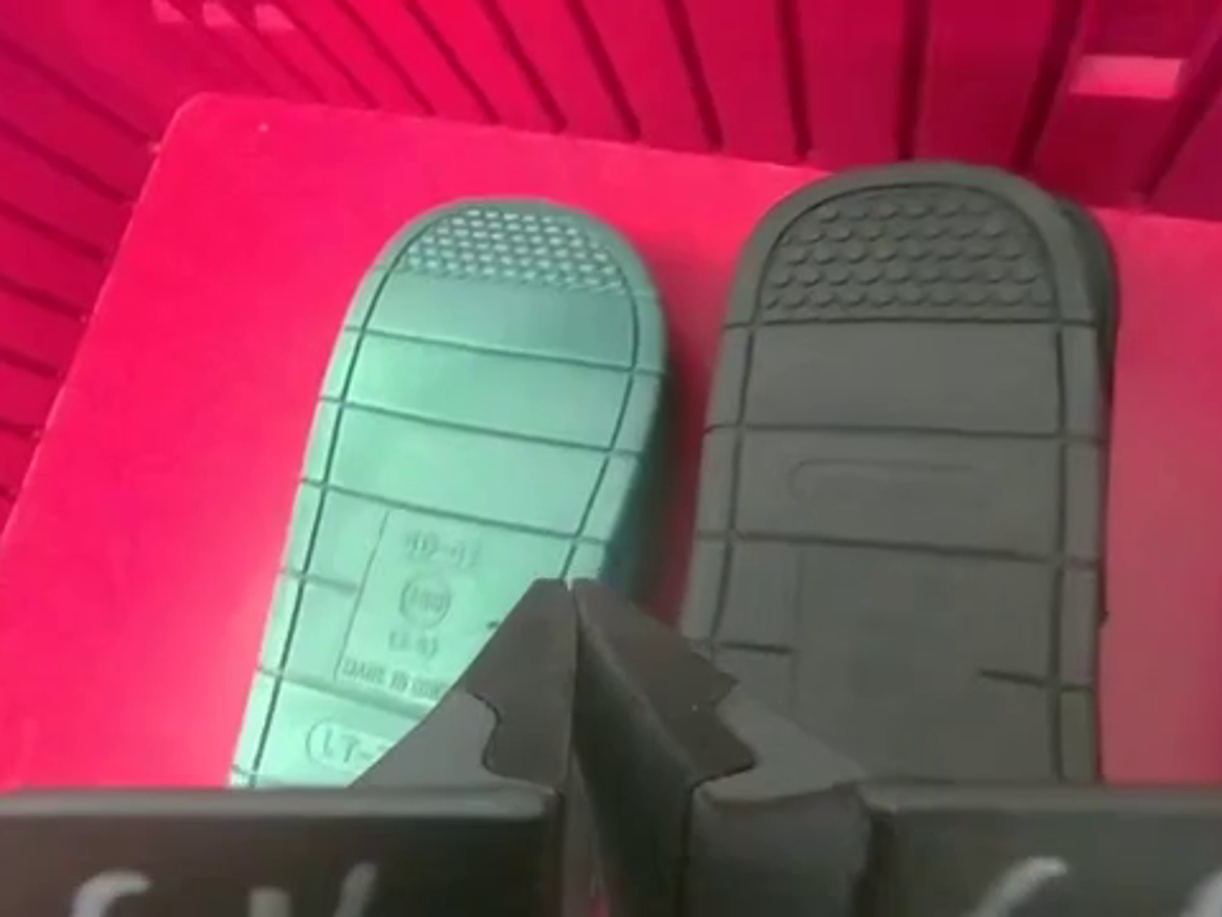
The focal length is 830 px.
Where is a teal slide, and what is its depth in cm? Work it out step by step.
Pixel: (454, 485)
Edges: (301, 472), (640, 552)
Size in pixels = √((640 - 301)² + (552 - 472)²) = 348 px
True size ≈ 9.8 cm
Distance from the camera = focal length × true size / size in pixels = 830 × 9.8 / 348 = 23.4 cm
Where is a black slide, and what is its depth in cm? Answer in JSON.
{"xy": [915, 485], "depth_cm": 16.9}
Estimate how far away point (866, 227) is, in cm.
18.0
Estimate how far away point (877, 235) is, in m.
0.18
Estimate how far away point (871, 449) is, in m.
0.17
